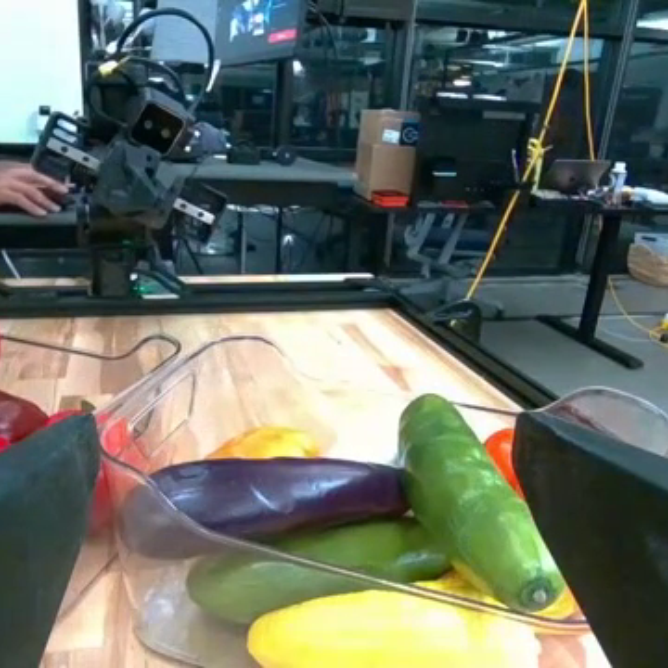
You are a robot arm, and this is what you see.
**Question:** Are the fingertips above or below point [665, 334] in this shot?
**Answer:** below

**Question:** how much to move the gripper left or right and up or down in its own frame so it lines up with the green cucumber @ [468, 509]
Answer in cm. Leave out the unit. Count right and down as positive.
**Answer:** [+6.8, +8.4]

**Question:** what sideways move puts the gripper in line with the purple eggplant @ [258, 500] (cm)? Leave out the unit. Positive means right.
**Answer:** -1.1

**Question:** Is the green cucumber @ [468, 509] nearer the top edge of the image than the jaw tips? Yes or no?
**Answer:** no

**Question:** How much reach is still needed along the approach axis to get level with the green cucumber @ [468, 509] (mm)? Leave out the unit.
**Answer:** 94

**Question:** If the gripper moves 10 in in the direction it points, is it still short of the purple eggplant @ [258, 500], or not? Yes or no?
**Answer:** no

